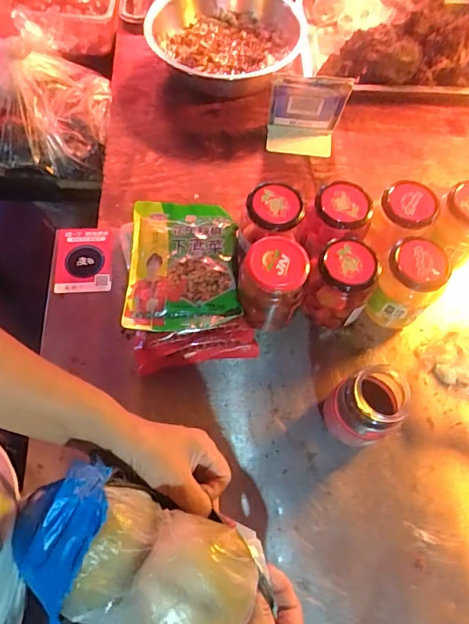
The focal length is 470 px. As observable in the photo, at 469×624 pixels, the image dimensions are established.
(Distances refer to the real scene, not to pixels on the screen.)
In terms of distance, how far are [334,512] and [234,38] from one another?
89.3 cm

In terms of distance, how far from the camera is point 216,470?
42.1 cm

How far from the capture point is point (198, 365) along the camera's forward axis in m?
0.597

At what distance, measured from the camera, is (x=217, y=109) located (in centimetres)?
85.5

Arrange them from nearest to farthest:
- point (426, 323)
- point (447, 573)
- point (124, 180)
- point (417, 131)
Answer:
point (447, 573) → point (426, 323) → point (124, 180) → point (417, 131)

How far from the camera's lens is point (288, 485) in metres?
0.541

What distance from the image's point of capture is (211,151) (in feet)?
2.654

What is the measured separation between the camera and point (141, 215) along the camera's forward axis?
0.643 meters

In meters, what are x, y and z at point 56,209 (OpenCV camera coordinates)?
(-0.501, -0.288, 1.312)

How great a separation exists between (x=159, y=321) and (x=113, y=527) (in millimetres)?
272

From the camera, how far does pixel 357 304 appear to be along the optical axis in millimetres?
555

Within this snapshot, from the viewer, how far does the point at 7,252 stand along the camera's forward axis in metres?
1.359

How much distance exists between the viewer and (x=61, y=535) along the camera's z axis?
12.47 inches

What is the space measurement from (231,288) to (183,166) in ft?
1.011

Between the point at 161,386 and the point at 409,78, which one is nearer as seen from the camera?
the point at 161,386

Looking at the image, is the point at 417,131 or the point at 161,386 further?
the point at 417,131

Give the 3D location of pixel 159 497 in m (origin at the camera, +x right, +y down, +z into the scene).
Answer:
(-0.062, 0.152, 0.383)

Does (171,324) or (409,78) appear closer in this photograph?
(171,324)

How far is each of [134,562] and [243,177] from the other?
0.604 m

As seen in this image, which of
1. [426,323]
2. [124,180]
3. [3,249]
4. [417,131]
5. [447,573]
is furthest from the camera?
[3,249]

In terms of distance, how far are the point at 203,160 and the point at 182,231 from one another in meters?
0.229

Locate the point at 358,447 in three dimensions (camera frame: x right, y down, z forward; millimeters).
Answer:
(146, 160, 550)

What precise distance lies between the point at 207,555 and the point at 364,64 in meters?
0.861
